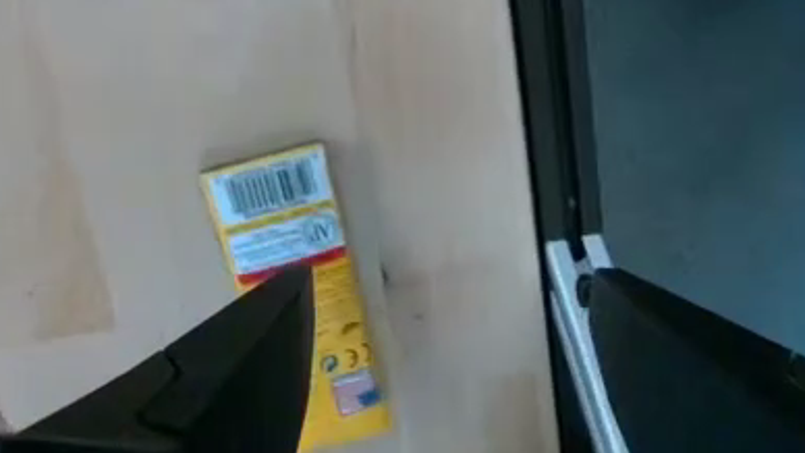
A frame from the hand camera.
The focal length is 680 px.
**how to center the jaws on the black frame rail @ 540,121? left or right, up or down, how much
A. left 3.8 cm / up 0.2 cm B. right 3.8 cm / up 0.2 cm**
B

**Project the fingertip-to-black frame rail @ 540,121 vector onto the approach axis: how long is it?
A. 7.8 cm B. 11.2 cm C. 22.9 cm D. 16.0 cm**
B

